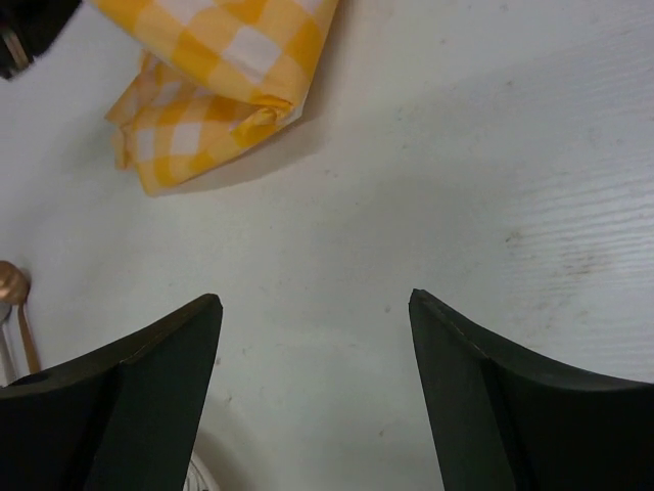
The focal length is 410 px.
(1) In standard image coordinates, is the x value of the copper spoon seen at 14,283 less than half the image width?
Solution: yes
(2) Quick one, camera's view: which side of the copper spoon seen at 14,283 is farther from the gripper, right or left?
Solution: left
